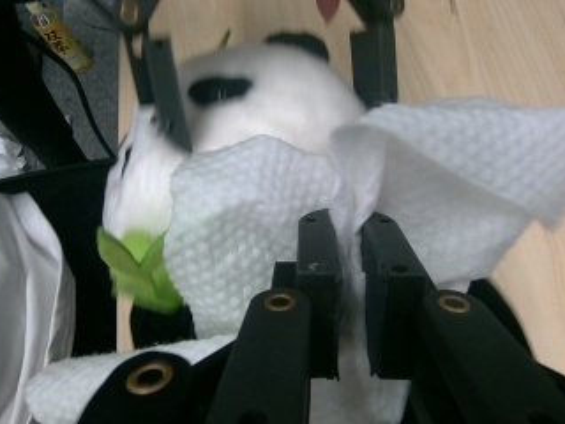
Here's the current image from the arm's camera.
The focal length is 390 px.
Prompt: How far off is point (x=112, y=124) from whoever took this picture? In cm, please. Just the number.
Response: 107.6

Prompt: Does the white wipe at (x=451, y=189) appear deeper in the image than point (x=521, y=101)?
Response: no

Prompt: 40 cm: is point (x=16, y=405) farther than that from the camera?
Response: no

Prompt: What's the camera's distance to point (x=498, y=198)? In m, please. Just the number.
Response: 0.104

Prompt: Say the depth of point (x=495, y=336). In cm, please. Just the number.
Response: 5.7

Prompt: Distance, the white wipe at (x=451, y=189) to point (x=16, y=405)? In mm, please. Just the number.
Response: 313

